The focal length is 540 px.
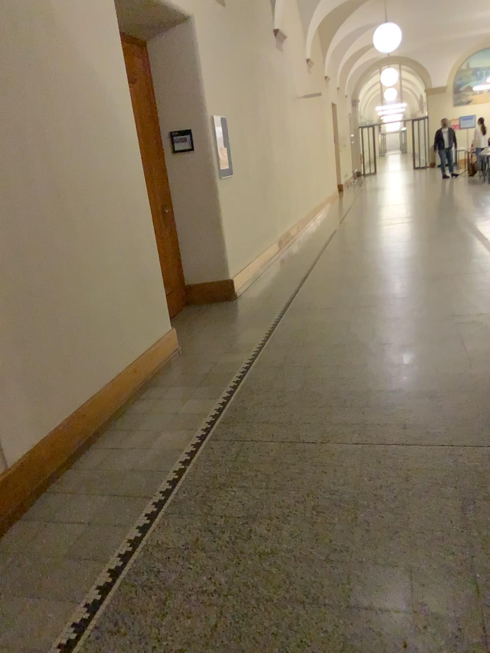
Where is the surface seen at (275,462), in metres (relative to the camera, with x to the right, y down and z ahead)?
(0.15, 0.67, 2.56)

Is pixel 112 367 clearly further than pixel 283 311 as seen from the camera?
No

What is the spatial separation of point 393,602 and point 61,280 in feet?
6.95

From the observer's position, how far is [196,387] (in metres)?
3.52

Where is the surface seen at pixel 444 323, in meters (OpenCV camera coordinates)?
(1.51, 0.03, 4.07)

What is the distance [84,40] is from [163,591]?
2.92 meters

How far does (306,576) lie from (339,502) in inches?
16.8

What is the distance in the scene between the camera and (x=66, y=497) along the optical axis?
8.11 ft

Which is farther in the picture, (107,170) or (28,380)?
(107,170)

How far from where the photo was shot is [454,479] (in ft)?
7.32

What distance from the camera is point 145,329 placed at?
12.3 ft

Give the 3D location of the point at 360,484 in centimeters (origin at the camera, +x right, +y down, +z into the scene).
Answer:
(49, 70, 230)

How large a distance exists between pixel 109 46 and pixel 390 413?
278 centimetres

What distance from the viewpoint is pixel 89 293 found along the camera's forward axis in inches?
121

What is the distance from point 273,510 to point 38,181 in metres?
1.90

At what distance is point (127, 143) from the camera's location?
3.58 meters

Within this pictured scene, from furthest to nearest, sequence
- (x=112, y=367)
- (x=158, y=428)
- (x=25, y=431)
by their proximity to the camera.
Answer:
(x=112, y=367) → (x=158, y=428) → (x=25, y=431)

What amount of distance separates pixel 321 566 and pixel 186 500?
72 cm

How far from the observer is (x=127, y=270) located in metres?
3.56

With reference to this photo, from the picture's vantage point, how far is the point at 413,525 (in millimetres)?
2008

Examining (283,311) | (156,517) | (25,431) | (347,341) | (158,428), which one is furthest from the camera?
(283,311)

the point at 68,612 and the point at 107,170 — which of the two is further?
the point at 107,170

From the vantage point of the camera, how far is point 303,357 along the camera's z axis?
3.80 metres
